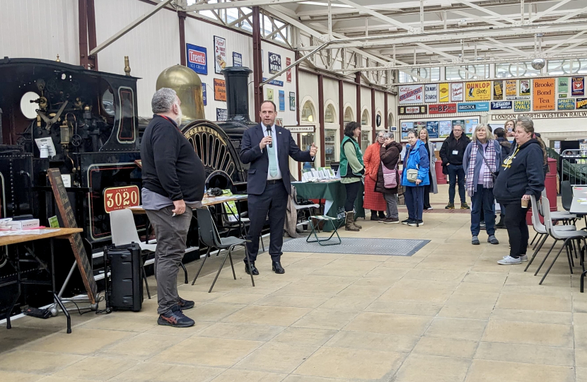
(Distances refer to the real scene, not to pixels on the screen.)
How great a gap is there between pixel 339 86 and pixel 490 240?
13.3 meters

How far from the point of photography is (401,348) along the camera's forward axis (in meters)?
3.84

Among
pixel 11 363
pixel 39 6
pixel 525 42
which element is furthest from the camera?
pixel 525 42

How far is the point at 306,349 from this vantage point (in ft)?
12.7

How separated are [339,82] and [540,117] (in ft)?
33.1

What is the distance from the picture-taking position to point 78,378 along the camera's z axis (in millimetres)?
3473

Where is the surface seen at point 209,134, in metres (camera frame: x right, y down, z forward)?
(-1.04, -0.70, 7.69)

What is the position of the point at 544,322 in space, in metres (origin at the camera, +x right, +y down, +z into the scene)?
(1.75, 0.92, 4.35)

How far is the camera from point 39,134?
5.84 m

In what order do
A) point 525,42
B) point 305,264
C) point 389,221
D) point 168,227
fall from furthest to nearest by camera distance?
point 525,42
point 389,221
point 305,264
point 168,227

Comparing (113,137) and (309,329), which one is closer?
(309,329)

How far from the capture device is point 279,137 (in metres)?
6.16

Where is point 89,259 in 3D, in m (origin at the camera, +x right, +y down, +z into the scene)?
(-1.79, 0.61, 5.47)

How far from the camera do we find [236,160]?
8391mm

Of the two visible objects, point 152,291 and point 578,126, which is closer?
point 152,291

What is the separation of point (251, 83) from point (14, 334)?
10.2 meters

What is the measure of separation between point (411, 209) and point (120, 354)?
667 cm

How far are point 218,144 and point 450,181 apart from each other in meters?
5.39

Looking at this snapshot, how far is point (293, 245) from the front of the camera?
819 cm

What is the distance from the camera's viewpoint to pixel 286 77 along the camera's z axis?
16125mm

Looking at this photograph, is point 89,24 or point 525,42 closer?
point 89,24

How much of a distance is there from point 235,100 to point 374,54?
15014mm

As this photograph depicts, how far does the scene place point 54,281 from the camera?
4.53 m
